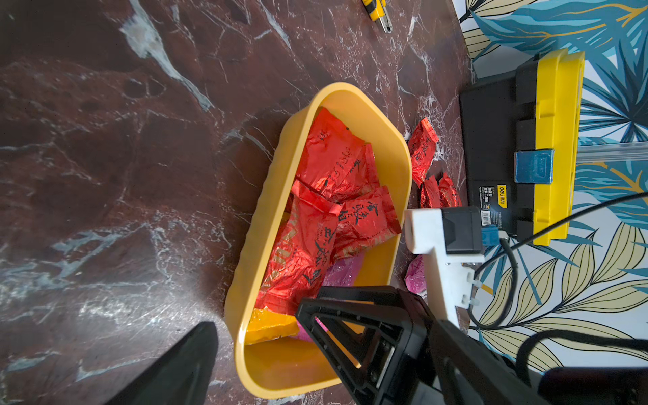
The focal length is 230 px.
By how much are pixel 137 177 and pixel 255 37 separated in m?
0.15

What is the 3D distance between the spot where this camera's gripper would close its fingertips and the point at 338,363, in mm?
88

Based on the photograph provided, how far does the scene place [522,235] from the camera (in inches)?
20.42

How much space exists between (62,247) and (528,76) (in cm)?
63.5

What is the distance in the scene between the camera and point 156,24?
0.524 feet

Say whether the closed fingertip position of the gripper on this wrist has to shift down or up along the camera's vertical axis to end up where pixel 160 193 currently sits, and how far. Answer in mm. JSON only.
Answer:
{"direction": "up", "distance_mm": 56}

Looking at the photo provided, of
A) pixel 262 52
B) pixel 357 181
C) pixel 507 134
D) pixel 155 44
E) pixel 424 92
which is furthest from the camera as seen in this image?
pixel 507 134

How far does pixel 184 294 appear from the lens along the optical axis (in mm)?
183

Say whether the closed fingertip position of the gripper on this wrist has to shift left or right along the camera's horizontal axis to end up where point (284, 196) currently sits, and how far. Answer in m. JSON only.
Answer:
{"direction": "left", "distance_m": 0.027}

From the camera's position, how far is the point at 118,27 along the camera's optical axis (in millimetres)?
148

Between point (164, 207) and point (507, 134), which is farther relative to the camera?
point (507, 134)

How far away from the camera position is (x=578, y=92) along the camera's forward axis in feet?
1.27

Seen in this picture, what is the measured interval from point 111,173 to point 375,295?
0.697ft

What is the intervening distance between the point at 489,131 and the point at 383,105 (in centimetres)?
31.2

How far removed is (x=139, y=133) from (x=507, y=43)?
0.73 meters

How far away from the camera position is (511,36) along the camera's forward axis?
50.9 cm

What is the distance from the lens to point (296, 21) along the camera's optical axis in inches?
9.10

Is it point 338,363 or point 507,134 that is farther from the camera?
point 507,134

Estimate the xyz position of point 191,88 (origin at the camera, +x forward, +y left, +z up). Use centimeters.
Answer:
(17.6, 10.2, 8.2)

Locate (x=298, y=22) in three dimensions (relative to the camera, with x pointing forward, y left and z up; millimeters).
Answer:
(233, 25, 173)

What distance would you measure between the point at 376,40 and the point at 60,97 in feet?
1.08

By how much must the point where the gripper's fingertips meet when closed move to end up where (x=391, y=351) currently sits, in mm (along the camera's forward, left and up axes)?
(49, -44, -39)

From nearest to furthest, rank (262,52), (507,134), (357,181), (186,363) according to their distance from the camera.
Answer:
(186,363)
(262,52)
(357,181)
(507,134)

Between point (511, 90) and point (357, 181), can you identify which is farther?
point (511, 90)

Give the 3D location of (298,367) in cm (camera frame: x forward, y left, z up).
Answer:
(20.4, 2.1, -13.9)

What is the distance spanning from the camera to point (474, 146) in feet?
1.72

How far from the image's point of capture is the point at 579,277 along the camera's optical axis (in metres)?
0.61
